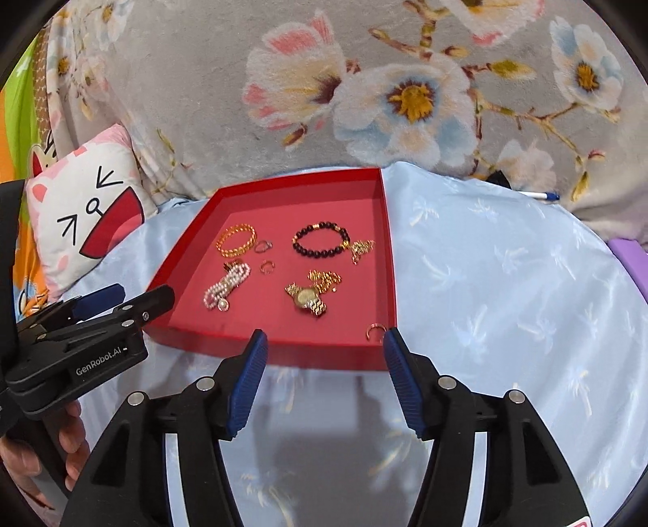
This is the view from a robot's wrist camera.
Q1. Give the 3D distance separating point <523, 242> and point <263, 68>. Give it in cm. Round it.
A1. 43 centimeters

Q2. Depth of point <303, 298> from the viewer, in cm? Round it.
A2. 23 centimeters

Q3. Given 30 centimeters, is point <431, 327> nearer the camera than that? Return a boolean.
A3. true

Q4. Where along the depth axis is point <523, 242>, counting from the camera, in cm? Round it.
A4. 23 centimeters

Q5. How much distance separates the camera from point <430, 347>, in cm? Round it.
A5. 19 centimeters

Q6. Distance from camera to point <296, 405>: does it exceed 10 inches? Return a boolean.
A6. false

